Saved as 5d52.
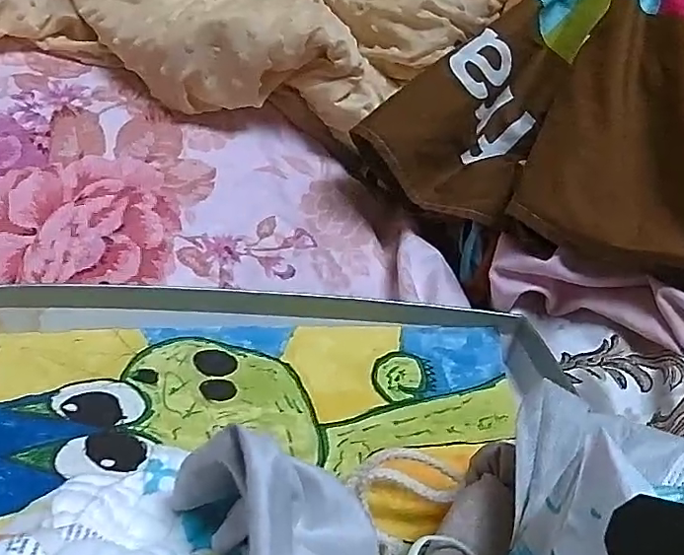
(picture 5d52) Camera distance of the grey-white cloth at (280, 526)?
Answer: 19.7 centimeters.
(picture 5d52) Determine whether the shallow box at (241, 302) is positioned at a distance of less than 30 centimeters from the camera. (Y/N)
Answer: N.
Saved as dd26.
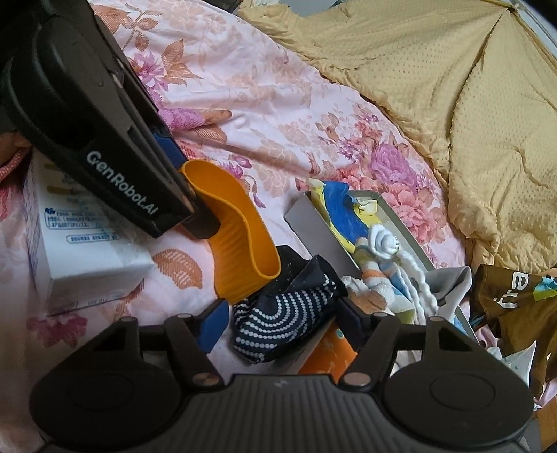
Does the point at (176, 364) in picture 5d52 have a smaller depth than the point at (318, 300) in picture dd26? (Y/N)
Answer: N.
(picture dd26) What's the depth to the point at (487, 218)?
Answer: 44.4 centimeters.
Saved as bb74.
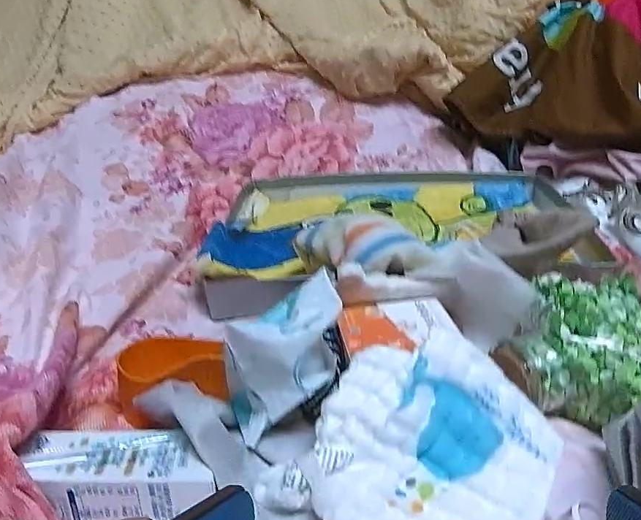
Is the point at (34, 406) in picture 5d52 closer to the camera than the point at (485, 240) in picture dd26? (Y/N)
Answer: Y.
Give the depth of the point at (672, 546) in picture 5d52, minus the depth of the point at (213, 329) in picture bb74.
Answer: -29.9 centimeters.
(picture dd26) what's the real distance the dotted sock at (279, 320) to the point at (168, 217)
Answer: 9.0 centimeters.
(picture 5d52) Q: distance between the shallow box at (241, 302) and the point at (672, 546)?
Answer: 32.7 centimeters.
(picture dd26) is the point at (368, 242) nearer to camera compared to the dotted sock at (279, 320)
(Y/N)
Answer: N.
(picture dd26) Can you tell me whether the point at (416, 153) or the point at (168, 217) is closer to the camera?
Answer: The point at (168, 217).
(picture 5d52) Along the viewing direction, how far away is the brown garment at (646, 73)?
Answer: 47.8 centimeters.
